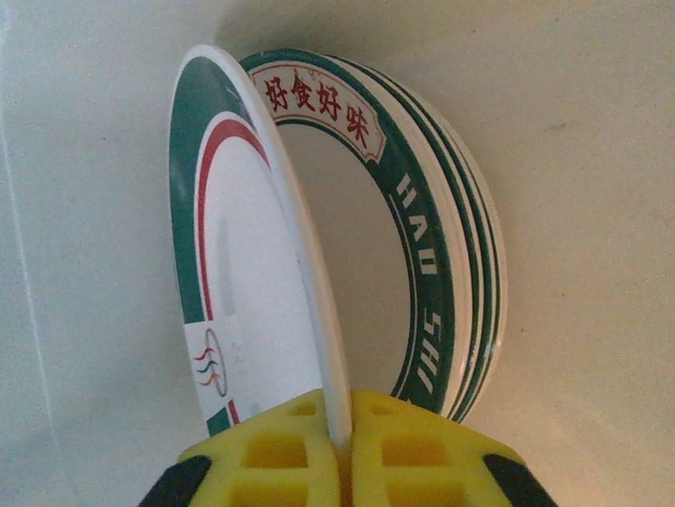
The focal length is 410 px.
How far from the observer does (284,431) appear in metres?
0.071

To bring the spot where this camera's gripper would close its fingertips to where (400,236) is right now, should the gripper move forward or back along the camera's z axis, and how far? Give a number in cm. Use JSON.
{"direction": "forward", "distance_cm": 4.0}

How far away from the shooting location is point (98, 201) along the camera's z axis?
8.71 inches

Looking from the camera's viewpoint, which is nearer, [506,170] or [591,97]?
[591,97]

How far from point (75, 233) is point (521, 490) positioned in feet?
0.771

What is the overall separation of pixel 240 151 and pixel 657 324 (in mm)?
147

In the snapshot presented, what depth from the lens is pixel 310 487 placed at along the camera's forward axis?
5.6cm

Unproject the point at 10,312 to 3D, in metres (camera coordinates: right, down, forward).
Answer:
(-0.164, 0.027, 0.203)

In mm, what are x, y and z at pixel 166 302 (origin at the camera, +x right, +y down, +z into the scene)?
(-106, 28, 253)

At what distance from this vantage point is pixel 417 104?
13.5 cm

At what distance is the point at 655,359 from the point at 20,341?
0.274m

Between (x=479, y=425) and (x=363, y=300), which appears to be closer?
(x=363, y=300)

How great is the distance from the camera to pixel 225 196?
16.6 cm

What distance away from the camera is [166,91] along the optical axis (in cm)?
21.4

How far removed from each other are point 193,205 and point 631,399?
7.31 inches

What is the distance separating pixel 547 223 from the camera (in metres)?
0.148

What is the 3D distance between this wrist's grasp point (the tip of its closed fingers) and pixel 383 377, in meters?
0.059

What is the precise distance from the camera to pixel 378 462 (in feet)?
0.202

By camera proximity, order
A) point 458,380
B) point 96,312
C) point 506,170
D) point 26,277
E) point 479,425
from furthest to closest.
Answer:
point 96,312 > point 26,277 > point 479,425 > point 506,170 > point 458,380

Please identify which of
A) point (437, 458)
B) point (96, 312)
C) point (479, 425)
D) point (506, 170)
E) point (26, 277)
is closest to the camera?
point (437, 458)

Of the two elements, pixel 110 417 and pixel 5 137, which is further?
pixel 110 417

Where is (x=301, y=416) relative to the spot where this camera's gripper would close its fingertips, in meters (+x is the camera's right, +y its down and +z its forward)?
(-0.008, -0.005, -0.017)

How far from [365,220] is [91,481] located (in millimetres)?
189

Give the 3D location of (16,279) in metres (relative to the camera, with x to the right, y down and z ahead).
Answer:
(-0.161, 0.011, 0.203)

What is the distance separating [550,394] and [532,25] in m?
0.134

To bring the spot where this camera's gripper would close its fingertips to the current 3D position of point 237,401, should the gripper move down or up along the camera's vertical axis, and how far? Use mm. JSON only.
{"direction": "down", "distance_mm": 32}

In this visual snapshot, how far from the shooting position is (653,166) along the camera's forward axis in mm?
124
